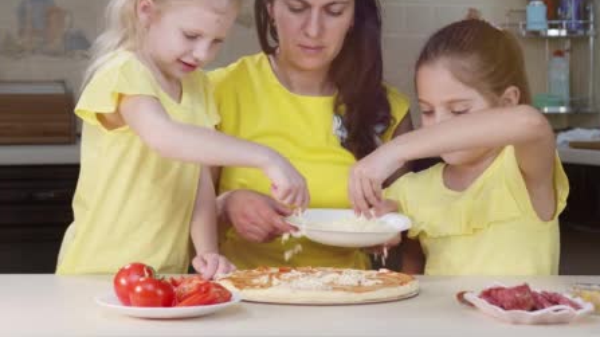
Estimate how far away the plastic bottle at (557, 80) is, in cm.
467.6
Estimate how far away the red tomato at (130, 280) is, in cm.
161.0
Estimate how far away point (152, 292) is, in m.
1.576
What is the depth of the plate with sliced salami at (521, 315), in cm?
158.2
